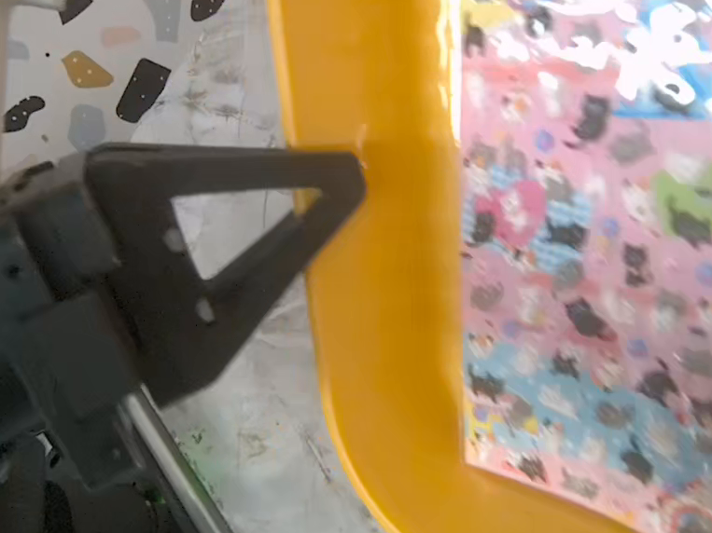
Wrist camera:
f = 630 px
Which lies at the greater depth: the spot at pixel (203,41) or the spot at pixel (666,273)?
the spot at pixel (203,41)
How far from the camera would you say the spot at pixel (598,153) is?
17.7 cm
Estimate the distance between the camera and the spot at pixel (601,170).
17.7 cm
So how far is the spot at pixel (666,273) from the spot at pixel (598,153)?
3.7 cm
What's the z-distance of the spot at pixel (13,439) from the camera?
17.2 cm
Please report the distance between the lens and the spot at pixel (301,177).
19.0 cm
